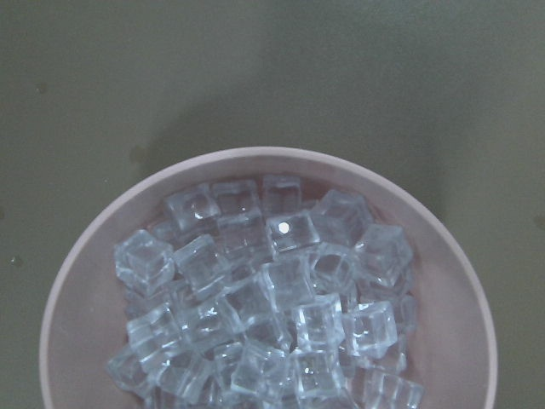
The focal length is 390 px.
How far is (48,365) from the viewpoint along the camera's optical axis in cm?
17.6

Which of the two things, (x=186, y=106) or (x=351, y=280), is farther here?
(x=186, y=106)

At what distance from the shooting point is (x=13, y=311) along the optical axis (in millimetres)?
272

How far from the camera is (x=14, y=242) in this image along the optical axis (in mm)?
267

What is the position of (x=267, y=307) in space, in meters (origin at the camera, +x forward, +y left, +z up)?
(0.205, 0.003, -0.054)

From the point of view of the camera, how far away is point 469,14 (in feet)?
0.806

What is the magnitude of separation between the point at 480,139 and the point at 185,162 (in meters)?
0.195

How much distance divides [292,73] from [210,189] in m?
0.098

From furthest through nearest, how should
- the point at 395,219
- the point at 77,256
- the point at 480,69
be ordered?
the point at 480,69
the point at 395,219
the point at 77,256

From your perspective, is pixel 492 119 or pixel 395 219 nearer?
pixel 395 219

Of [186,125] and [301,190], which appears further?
[186,125]

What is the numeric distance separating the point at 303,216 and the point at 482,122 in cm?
14.2

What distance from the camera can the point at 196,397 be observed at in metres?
0.217

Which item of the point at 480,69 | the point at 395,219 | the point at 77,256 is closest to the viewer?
the point at 77,256

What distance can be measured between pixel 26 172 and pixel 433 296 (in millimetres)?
263

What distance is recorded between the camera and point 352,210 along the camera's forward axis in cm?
20.3

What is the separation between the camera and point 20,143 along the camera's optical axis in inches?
10.21

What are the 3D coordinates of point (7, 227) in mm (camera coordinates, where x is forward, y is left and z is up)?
(266, 180, -17)

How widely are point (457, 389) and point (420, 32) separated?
20.6cm

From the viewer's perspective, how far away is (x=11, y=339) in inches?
10.81

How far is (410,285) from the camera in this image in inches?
8.37

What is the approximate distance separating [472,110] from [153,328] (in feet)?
0.764

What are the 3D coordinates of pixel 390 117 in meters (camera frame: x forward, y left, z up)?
(0.254, -0.075, 0.056)
